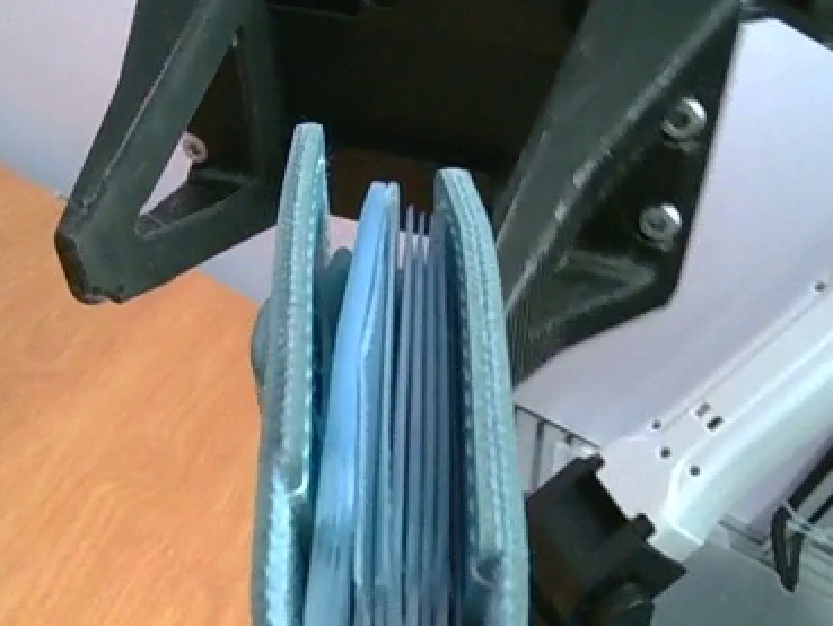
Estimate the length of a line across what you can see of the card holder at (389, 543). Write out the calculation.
Physical size ≈ 1.9 cm
Edge pixels: (258, 502), (520, 502)
Size in pixels = 520 − 258 = 262 px
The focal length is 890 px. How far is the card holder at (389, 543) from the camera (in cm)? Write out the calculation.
Distance from the camera = focal length × physical size ÷ size in pixels = 890 × 1.9 ÷ 262 = 6.5 cm
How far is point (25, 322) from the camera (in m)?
0.624
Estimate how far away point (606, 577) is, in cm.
46.3
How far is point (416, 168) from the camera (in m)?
0.189
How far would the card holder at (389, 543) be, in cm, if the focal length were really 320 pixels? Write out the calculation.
Distance from the camera = focal length × physical size ÷ size in pixels = 320 × 1.9 ÷ 262 = 2.3 cm
